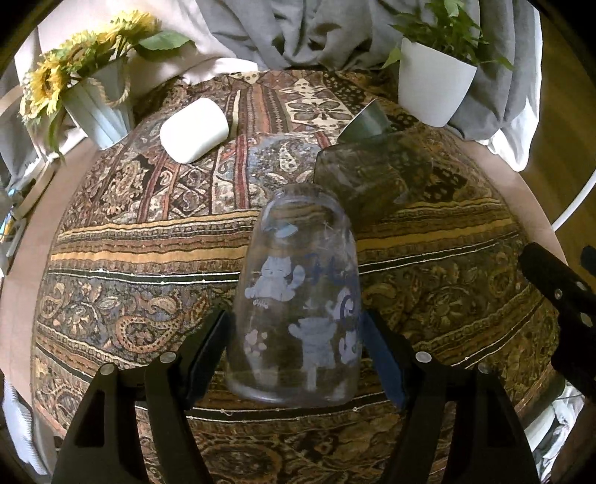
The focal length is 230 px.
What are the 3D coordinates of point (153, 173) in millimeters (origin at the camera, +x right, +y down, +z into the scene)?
(-182, -101, 240)

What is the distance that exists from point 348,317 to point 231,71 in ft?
1.694

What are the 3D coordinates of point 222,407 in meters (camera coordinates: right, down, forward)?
(-0.049, 0.103, 0.122)

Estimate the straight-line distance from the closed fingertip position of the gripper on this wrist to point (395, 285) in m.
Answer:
0.088

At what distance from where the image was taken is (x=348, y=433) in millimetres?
113

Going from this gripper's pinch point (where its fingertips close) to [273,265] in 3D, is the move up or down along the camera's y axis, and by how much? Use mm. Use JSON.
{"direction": "up", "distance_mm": 29}

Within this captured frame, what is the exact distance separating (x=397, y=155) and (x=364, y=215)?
0.057 m

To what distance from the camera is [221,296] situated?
16.3 centimetres

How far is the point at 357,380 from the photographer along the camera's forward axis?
89mm

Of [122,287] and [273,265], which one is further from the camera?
[122,287]

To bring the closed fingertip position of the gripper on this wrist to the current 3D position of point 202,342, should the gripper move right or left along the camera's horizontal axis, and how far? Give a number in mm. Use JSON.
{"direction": "left", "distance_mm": 36}

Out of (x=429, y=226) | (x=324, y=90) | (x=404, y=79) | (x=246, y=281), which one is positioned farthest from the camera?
(x=324, y=90)

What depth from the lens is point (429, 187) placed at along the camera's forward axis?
228 mm

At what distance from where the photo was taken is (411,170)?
158 mm

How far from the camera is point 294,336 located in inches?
3.30

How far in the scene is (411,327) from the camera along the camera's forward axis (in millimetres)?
150

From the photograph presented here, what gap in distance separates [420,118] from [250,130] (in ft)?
0.987

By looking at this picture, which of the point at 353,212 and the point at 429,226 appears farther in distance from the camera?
the point at 429,226

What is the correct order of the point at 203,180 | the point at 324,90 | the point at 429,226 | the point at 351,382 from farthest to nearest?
the point at 324,90 > the point at 203,180 > the point at 429,226 > the point at 351,382

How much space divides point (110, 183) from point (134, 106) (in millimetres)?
253

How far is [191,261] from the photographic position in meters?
0.178

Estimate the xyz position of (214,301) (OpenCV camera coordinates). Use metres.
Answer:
(-0.061, 0.037, 0.161)

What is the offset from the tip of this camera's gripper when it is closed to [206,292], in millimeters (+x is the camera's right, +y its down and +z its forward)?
(-68, -4, 34)

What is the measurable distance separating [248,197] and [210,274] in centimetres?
8.5

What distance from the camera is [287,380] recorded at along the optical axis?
0.254 ft

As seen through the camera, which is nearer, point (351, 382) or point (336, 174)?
point (351, 382)

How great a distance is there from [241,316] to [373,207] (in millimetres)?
126
